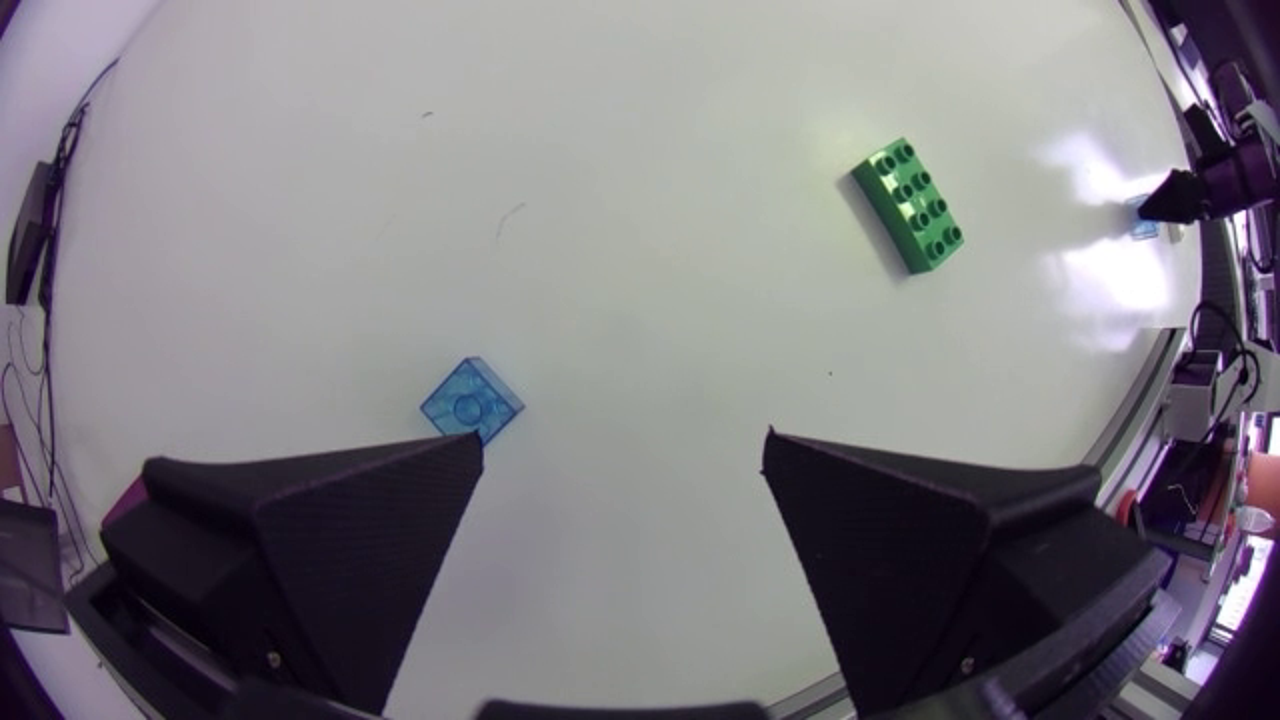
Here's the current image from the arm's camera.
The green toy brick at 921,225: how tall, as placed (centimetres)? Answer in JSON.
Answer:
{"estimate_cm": 2.2}
